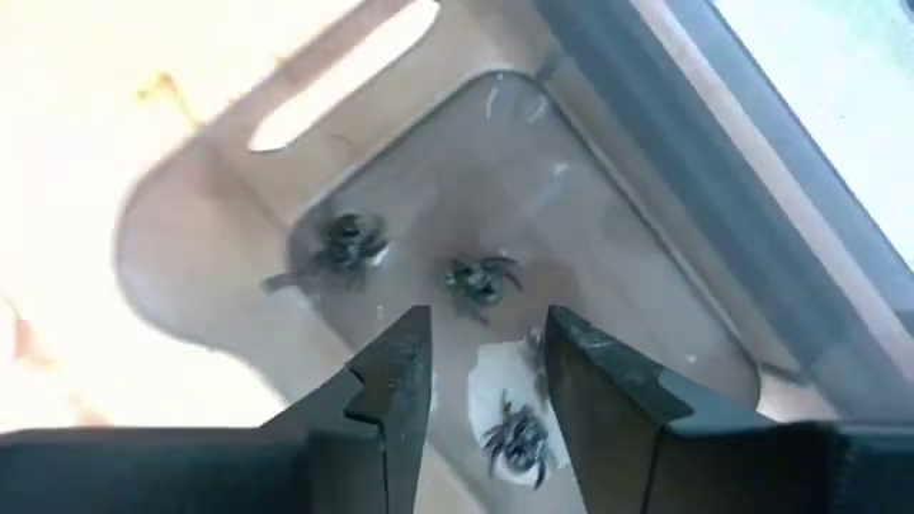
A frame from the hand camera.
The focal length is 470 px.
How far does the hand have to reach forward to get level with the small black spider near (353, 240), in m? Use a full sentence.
The axial distance from the jaws to the small black spider near (353, 240) is 0.070 m.
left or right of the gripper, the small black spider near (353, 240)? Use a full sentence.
The side of the gripper that the small black spider near (353, 240) is on is the left.
